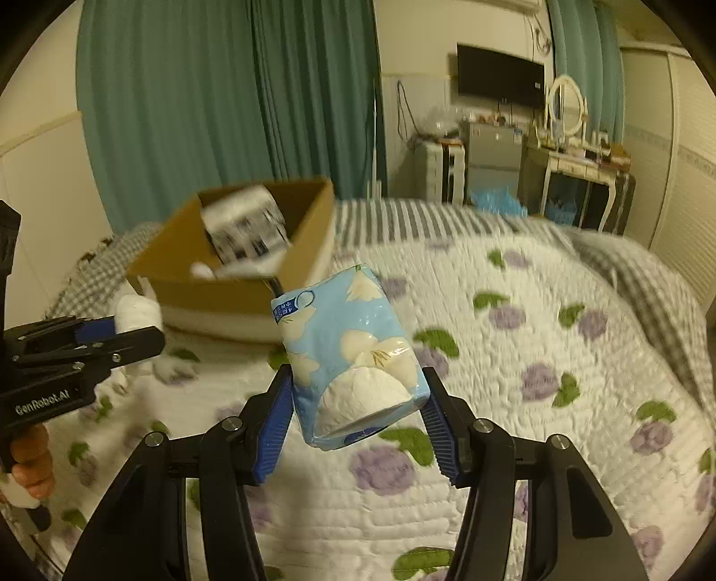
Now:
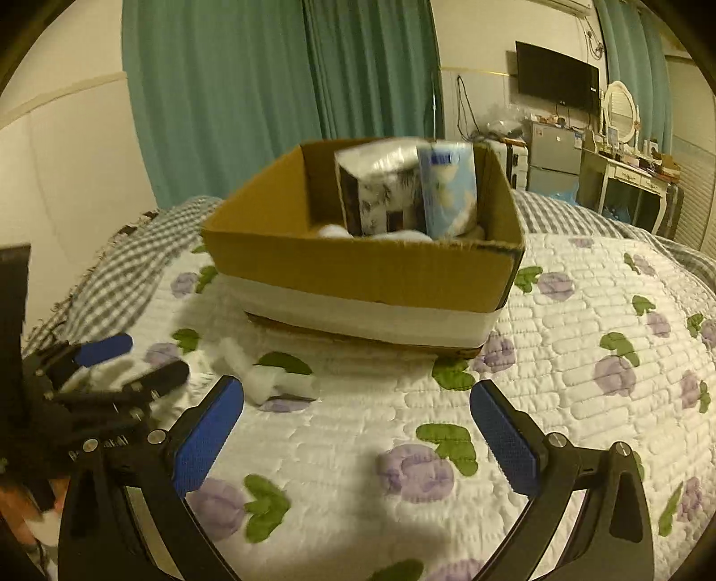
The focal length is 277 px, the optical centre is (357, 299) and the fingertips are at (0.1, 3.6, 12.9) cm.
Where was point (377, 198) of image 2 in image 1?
[224, 244]
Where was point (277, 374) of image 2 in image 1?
[175, 361]
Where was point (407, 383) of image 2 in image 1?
[251, 366]
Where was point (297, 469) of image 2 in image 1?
[181, 418]
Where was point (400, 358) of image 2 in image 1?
[247, 349]
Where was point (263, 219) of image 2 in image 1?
[171, 257]
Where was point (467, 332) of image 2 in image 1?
[274, 331]
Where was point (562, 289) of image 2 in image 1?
[394, 290]
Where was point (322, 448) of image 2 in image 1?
[196, 406]
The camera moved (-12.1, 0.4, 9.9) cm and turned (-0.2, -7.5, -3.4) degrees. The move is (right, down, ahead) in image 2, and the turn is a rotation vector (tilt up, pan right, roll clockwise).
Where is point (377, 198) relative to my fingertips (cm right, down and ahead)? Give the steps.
Same point in image 1: (224, 244)
Lens distortion: too large to triangulate
Estimated depth ≈ 19.6 cm
Right of the camera ≈ 1.5 cm
Down from the camera ≈ -7.5 cm
Offset = (right, down, depth) − fingertips = (1.5, -7.5, 19.6) − (0.1, 3.6, 12.9) = (1.4, -11.1, 6.7) cm
Between the fingers? no
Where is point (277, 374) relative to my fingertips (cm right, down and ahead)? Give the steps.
Same point in image 1: (175, 361)
Lens distortion: too large to triangulate
Estimated depth ≈ 19.6 cm
Right of the camera ≈ -6.0 cm
Down from the camera ≈ 5.6 cm
Offset = (right, down, depth) − fingertips = (-6.0, 5.6, 19.6) − (0.1, 3.6, 12.9) = (-6.1, 2.0, 6.7) cm
Between the fingers? no
